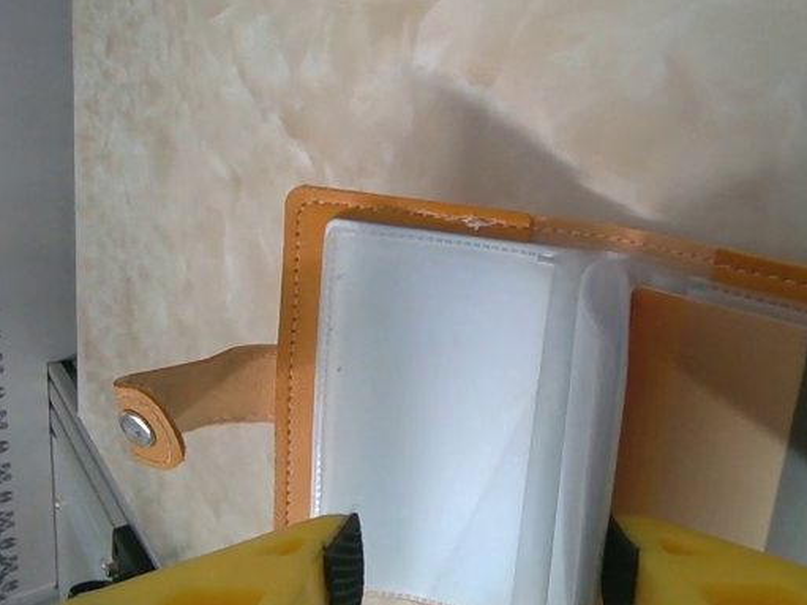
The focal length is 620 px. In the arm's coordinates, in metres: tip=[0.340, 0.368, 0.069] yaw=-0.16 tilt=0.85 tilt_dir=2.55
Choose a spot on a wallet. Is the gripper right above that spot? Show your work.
Wallet: at (487, 381)
Going straight down, the gripper lands at: (619, 476)
Gap right in the picture ≈ -0.027 m
Gap up in the picture ≈ 0.016 m
Picture right, in the arm's axes = (cos(yaw), sin(yaw)) = (cos(-0.16), sin(-0.16)) = (0.987, -0.159)
Picture up, in the arm's axes = (-sin(yaw), cos(yaw)) = (0.159, 0.987)
Move = gap right × picture right + gap up × picture up = -0.027 × (0.987, -0.159) + 0.016 × (0.159, 0.987) = (-0.024, 0.020) m
Target = tip + move = (0.340, 0.368) + (-0.024, 0.020) = (0.316, 0.388) m
Distance to move = √((-0.024)² + 0.020²) = 0.031 m
Lined up (within 0.02 m)? 0.031 ≥ 0.02, so no
